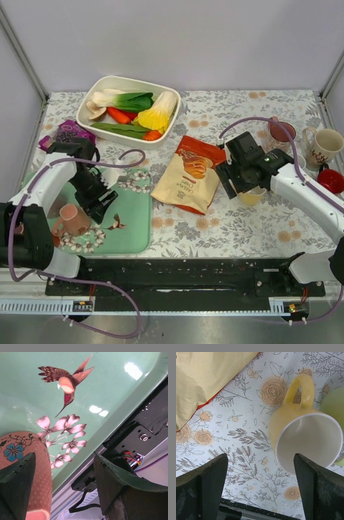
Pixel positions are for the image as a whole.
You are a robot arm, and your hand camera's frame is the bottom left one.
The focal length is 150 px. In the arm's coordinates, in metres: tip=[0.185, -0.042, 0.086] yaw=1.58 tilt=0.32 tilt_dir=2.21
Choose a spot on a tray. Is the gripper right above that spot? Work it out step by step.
Tray: pixel (22, 394)
Spot straight below the gripper: (50, 418)
Offset right in the picture ≈ -0.032 m
Offset up in the picture ≈ 0.038 m
Picture right, in the arm's axes = (cos(yaw), sin(yaw)) = (cos(1.58), sin(1.58)) = (-0.009, 1.000)
Picture up, in the arm's axes = (-sin(yaw), cos(yaw)) = (-1.000, -0.009)
Move = offset right * picture right + offset up * picture up = -0.032 * (-0.009, 1.000) + 0.038 * (-1.000, -0.009) = (-0.038, -0.032) m
New position = tip + move = (0.185, -0.042) + (-0.038, -0.032) = (0.147, -0.074) m
Length of the move = sqrt((-0.038)^2 + (-0.032)^2) = 0.050 m
Lined up (within 0.02 m)? 0.050 >= 0.02, so no
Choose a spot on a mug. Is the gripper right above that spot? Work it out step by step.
Mug: pixel (40, 472)
Spot straight below the gripper: (50, 418)
Offset right in the picture ≈ -0.025 m
Offset up in the picture ≈ -0.027 m
Picture right, in the arm's axes = (cos(yaw), sin(yaw)) = (cos(1.58), sin(1.58)) = (-0.009, 1.000)
Picture up, in the arm's axes = (-sin(yaw), cos(yaw)) = (-1.000, -0.009)
Move = offset right * picture right + offset up * picture up = -0.025 * (-0.009, 1.000) + (-0.027) * (-1.000, -0.009) = (0.027, -0.025) m
New position = tip + move = (0.185, -0.042) + (0.027, -0.025) = (0.212, -0.067) m
Length of the move = sqrt(0.027^2 + (-0.025)^2) = 0.037 m
Lined up (within 0.02 m)? 0.037 >= 0.02, so no
